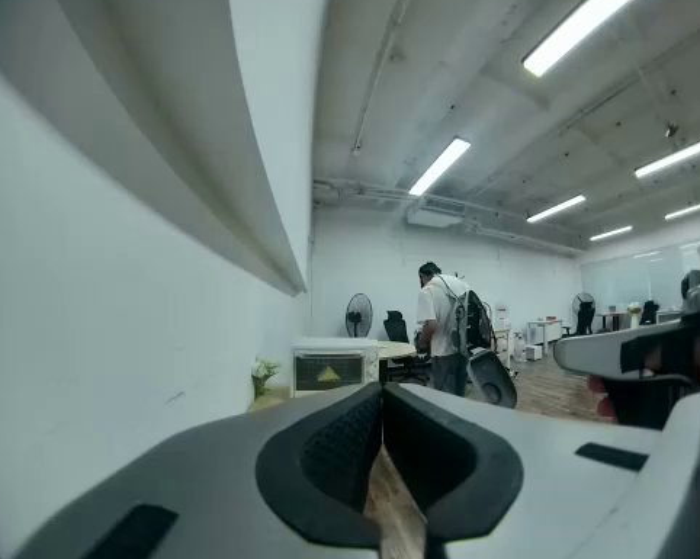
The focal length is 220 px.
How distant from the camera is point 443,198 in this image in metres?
3.333

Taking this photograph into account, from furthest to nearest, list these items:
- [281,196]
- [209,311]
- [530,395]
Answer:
[530,395] → [281,196] → [209,311]

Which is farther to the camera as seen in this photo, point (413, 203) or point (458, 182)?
point (413, 203)

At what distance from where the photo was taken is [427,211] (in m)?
3.585

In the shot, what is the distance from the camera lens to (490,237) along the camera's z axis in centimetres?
435.7

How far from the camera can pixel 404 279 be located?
3.964 m

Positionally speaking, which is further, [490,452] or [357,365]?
[357,365]

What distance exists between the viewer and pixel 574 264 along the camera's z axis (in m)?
4.455

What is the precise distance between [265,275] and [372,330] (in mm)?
2791

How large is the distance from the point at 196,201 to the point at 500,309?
16.825ft

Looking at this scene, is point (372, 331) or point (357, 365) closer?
point (357, 365)

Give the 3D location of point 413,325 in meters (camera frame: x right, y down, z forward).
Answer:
(1.140, 0.853, 3.814)

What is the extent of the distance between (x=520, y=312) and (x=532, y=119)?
4026mm

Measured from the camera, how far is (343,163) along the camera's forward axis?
2762 mm

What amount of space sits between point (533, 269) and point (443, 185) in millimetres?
3432

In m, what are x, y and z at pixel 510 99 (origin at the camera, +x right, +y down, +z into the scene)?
(1.641, -1.940, 1.544)

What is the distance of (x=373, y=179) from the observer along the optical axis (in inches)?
128.28

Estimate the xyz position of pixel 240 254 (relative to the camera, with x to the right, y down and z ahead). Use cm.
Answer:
(-42.0, -9.3, 80.2)

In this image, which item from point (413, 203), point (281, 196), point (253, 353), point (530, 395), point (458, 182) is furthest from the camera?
point (413, 203)

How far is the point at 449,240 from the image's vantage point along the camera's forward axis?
4.215 meters

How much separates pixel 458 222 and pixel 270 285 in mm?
3785

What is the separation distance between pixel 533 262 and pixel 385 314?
4.155 m

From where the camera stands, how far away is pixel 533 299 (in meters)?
4.194
